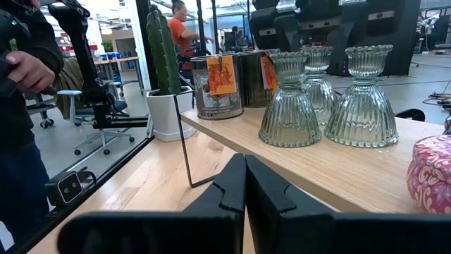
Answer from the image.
width check, the orange label at column 220, row 64 vs 1 centimeter: is it wider
Answer in JSON.
Answer:
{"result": true}
How long is the orange label at column 220, row 64, measured along its longest visible side (cm)? Answer in JSON.
Answer:
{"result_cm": 5.0}
I want to know how far the orange label at column 220, row 64 is from the camera. (in cm) Answer in JSON.
Answer:
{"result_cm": 31.3}
